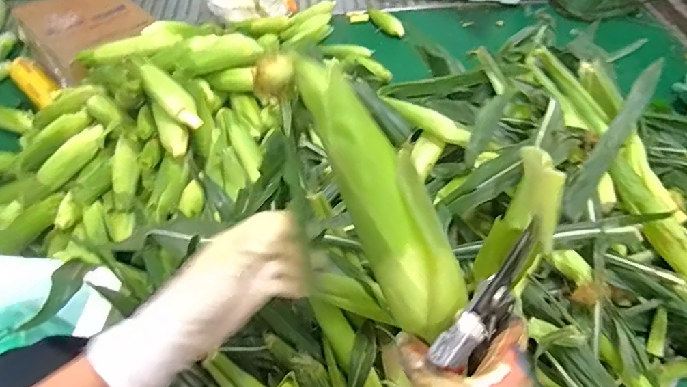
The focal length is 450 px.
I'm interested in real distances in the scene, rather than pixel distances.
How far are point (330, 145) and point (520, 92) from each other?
353 mm

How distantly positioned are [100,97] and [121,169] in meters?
0.21

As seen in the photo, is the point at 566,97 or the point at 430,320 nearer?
the point at 430,320

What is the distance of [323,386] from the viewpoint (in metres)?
0.43

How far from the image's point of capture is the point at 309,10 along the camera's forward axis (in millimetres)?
1653

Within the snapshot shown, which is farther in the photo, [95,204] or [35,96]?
[35,96]

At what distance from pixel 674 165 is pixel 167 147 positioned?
89.4 centimetres

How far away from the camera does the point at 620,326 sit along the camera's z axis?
1.473ft

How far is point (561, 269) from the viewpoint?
499 millimetres

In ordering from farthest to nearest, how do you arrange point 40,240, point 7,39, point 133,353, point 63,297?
point 7,39 → point 40,240 → point 63,297 → point 133,353

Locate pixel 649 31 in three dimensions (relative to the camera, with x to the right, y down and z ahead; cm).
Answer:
(104.6, -55.5, 154.7)

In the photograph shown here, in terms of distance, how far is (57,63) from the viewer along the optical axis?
4.276ft

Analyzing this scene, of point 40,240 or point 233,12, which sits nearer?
point 40,240

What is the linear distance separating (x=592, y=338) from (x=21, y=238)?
1.13m

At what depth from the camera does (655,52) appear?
151.0cm

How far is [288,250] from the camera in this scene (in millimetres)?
391

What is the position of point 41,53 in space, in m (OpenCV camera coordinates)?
(-0.899, -0.416, 1.348)

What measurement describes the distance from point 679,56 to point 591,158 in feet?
4.17

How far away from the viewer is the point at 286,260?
1.286 ft

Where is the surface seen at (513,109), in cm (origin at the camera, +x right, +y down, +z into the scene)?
(22.6, -11.1, 60.2)

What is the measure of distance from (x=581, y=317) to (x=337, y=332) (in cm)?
25.8

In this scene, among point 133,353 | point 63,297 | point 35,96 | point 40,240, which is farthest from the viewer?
point 35,96

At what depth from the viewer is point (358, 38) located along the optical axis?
1.65m
